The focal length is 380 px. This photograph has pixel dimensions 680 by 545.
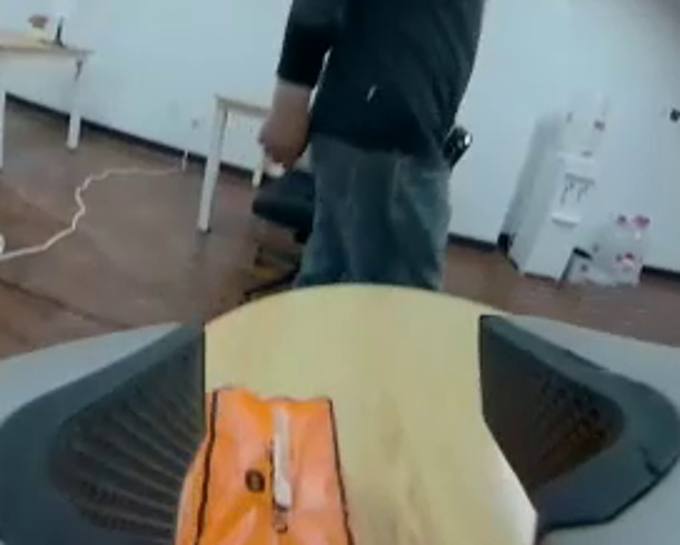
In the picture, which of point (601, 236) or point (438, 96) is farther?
point (601, 236)

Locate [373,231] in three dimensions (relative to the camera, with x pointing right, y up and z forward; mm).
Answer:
(59, 70, 668)

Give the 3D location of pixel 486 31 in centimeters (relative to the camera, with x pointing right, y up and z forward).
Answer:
(95.5, 147.3, 196.2)

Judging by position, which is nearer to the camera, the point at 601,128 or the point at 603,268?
the point at 601,128

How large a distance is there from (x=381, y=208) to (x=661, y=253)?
3.52 m

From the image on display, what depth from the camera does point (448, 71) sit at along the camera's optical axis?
0.56 metres

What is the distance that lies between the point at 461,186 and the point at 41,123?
3511 millimetres

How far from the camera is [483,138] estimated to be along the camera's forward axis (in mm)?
2337

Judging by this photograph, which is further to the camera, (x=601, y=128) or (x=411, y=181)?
(x=601, y=128)

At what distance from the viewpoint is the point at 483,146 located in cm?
236.5

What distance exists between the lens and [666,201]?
260.8 cm

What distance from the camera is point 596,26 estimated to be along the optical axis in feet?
6.51

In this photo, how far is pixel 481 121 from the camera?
2.28m

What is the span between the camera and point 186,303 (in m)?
1.52

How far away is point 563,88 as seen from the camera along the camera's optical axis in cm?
224.1

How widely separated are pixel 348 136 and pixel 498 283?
2064mm

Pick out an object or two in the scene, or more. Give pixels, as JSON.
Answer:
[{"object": "pouch", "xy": [281, 513]}]

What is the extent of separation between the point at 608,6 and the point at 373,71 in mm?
2753
